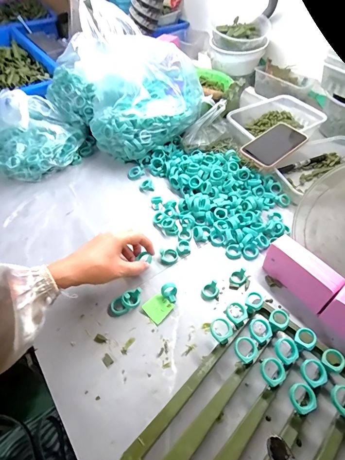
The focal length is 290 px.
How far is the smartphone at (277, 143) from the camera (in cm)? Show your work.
Edge pixels: (252, 161), (295, 128)
Physical size across the view: about 11.8 cm
Size in the image = sqrt((295 - 252)^2 + (161 - 128)^2) = 54 px
Distance from the camera = focal length * physical size / size in the image = 290 * 11.8 / 54 = 63.4 cm
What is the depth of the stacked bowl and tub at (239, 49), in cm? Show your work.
Edge pixels: (237, 17), (237, 78)
Physical size across the view: about 17.6 cm
Size in the image = 78 - 17 = 61 px
Distance from the camera = focal length * physical size / size in the image = 290 * 17.6 / 61 = 83.7 cm
